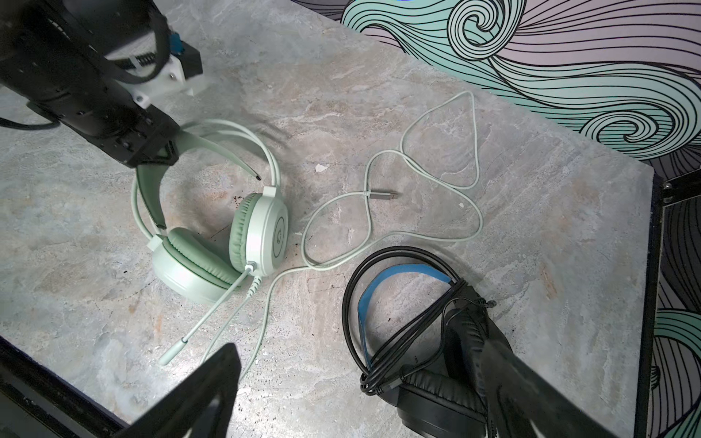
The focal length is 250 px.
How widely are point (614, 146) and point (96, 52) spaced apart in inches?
30.90

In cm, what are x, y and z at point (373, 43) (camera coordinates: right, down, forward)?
(2.8, -34.4, 52.6)

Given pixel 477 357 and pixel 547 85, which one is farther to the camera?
pixel 547 85

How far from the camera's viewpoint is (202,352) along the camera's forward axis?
327 mm

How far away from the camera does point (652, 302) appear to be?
39.7cm

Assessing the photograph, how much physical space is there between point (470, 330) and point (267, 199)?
276mm

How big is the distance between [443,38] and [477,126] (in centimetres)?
17.9

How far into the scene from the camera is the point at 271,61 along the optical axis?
49.1cm

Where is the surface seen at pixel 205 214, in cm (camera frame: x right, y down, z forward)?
(-24.2, -0.2, 38.5)

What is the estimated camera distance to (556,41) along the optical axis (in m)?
0.410

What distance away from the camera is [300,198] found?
40.3 centimetres

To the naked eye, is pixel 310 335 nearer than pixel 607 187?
Yes

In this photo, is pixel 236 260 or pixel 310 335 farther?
pixel 310 335

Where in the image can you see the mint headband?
[216,150]

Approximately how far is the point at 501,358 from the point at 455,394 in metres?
0.216

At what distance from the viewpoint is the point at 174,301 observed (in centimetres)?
34.3

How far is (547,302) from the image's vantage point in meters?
0.381

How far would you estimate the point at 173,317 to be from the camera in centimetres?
33.7
